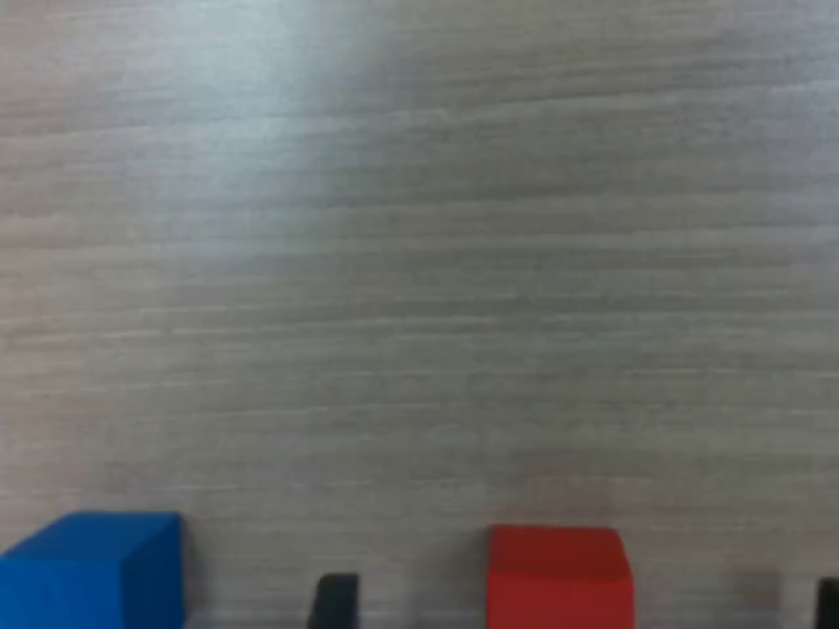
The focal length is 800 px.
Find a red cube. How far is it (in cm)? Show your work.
Pixel: (555, 577)
Endpoints: (489, 577), (631, 577)
Size in pixels = 631 - 489 = 142 px
Actual size ≈ 2.4 cm
Depth = focal length * actual size / size in pixels = 800 * 2.4 / 142 = 13.5 cm
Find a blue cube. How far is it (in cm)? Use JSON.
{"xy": [97, 570], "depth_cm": 14.8}
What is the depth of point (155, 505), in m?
0.174
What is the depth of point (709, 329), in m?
0.158
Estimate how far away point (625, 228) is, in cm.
15.8
